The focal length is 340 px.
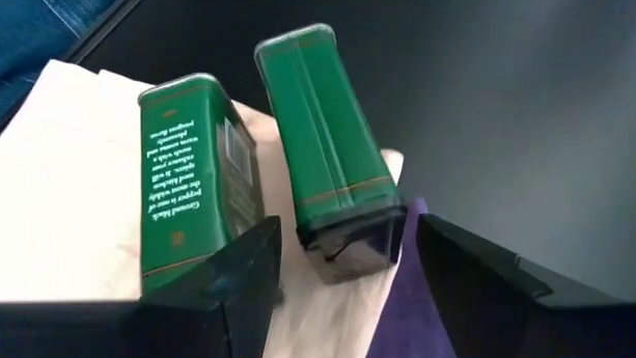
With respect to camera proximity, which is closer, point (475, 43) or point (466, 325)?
point (466, 325)

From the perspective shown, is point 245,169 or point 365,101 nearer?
point 245,169

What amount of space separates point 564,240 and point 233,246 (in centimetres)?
13.8

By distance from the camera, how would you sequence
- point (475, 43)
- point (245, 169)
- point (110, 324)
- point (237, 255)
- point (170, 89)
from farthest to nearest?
point (475, 43)
point (245, 169)
point (170, 89)
point (237, 255)
point (110, 324)

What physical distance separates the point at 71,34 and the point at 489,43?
25.21 inches

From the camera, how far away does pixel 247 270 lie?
0.070 metres

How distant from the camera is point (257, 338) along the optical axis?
0.081 m

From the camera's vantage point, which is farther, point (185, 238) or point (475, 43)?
point (475, 43)

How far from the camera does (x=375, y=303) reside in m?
0.136

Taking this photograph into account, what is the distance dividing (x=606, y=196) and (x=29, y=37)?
70.3cm

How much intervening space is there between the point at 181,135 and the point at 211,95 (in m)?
0.020

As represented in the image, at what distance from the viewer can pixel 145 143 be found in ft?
0.396

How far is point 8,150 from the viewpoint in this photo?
22.2 centimetres

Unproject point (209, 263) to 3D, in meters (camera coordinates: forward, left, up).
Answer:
(0.072, 0.023, -0.018)

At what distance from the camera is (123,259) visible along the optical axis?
168 mm

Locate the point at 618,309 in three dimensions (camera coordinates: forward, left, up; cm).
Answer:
(4.4, -4.0, -1.7)

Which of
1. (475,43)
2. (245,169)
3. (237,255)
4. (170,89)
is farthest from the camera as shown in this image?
(475,43)

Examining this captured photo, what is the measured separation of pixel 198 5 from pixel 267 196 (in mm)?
166

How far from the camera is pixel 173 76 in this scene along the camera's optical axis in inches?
8.72

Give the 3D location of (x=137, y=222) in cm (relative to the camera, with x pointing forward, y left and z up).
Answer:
(17.5, 9.5, -2.3)

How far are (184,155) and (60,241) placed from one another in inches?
4.78

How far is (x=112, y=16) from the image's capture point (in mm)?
262

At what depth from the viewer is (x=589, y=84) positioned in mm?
164
